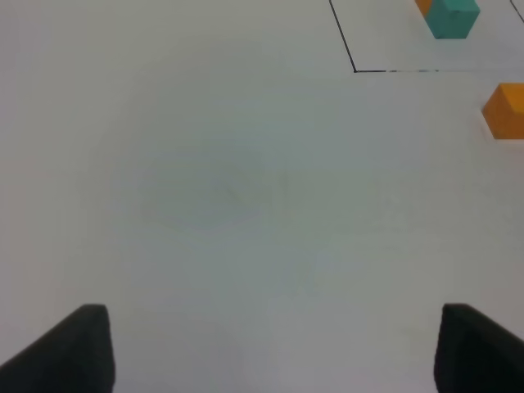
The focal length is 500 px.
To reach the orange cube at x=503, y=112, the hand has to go right.
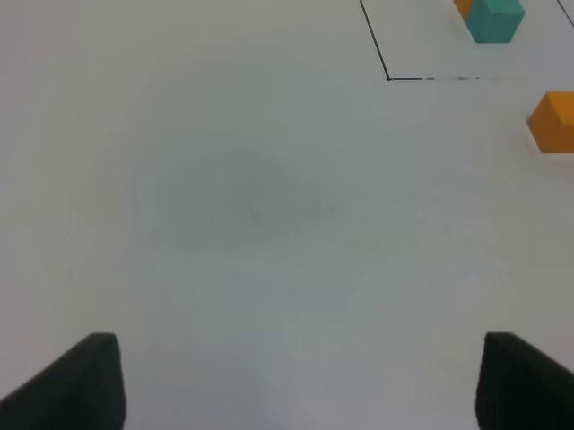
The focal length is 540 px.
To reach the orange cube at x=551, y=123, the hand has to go right.
